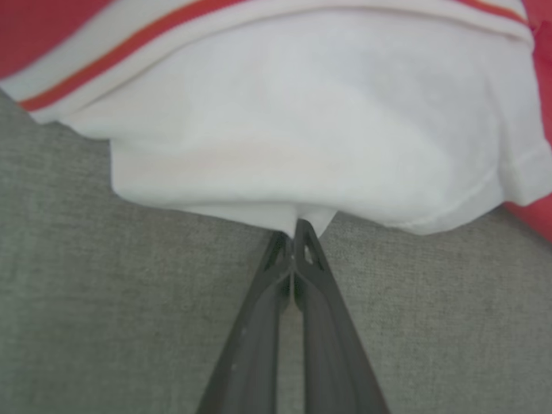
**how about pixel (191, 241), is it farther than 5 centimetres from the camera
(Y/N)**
Y

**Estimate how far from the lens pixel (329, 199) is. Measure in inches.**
It's roughly 3 inches from the lens.

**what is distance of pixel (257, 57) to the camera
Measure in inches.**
3 inches or so.

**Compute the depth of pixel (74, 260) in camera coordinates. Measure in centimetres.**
About 8 centimetres from the camera.

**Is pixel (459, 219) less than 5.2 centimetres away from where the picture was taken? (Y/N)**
N

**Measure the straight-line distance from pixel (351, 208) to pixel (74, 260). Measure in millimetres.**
I get 77 millimetres.

